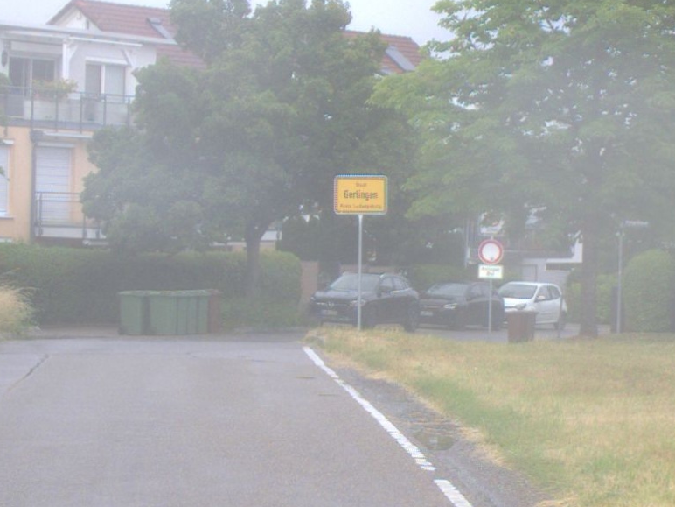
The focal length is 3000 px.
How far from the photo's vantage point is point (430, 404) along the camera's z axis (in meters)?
29.0

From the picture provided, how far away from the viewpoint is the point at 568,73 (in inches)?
2024

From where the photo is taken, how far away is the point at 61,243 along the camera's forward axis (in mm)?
77300

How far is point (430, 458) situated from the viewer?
72.0ft

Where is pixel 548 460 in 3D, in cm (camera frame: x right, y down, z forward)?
(151, 147, 2147)

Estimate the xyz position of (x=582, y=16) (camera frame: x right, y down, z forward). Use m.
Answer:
(4.28, -4.10, 52.46)

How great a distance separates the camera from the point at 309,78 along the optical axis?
258 ft

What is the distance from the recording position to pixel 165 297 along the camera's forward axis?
72.2 metres

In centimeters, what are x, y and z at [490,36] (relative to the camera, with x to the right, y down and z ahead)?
(280, -392, 5485)

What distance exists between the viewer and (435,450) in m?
22.9

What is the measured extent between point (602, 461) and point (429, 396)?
9.55 m

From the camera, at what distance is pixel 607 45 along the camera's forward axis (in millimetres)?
52161

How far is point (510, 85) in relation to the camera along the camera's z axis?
54496 millimetres
